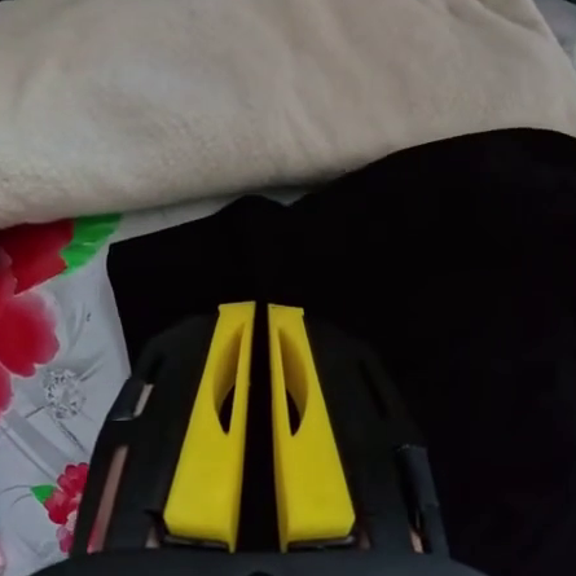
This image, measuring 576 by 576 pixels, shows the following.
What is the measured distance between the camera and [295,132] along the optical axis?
0.190 m

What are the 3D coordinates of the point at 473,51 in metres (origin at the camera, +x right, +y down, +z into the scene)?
(0.132, -0.167, 0.209)

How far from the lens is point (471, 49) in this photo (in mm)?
210

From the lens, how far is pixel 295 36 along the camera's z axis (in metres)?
0.202

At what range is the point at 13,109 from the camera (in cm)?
18.1

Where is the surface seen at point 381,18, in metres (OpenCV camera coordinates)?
(0.066, -0.186, 0.210)

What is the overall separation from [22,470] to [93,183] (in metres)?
0.184

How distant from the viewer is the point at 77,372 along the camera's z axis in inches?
7.45

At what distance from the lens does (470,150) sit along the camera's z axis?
0.643 feet

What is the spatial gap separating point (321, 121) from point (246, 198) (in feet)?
0.203

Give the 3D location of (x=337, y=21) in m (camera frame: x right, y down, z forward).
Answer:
(0.035, -0.177, 0.206)

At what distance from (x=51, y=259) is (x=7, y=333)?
0.057m

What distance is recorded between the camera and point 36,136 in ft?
0.584

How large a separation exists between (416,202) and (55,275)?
220 mm

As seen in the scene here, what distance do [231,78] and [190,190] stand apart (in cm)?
7.2

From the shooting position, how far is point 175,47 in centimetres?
19.7

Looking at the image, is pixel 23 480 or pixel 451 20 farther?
pixel 451 20

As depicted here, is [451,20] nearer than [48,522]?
No

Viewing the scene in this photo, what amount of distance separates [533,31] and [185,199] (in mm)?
298

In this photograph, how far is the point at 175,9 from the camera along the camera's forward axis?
20.2 cm
